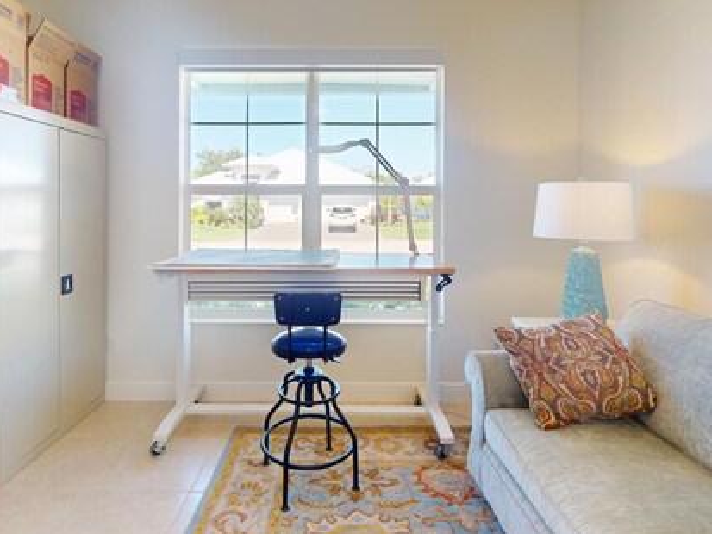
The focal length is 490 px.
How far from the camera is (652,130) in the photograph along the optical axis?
2.58 meters

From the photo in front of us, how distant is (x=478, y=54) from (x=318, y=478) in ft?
8.91

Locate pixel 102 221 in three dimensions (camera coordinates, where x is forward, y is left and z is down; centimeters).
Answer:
(307, 164, -30)

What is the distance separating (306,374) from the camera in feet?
7.83

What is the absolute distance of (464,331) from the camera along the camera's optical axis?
3338 mm

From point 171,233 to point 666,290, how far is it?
9.32 ft

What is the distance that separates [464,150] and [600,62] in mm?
923

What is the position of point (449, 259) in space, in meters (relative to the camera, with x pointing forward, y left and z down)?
(3.29, -0.60, -0.05)

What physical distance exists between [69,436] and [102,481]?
1.94 ft

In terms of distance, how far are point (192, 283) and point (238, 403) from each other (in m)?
0.83

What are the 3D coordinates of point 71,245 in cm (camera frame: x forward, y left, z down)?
(271, 164, -12)

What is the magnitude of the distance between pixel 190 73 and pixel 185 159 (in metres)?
0.57

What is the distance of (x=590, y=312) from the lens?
2.39 meters

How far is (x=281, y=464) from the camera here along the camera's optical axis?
215cm

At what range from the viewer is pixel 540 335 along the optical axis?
2065mm

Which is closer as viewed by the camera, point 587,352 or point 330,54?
point 587,352

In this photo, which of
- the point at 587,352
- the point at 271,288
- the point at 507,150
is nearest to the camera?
the point at 587,352

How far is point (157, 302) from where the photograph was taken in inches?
126

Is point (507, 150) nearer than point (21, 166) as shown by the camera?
No

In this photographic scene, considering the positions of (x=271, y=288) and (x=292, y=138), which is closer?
(x=271, y=288)

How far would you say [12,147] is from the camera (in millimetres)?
2175

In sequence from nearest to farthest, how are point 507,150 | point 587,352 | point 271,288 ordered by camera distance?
point 587,352 < point 271,288 < point 507,150

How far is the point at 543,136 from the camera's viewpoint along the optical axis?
3.26 m
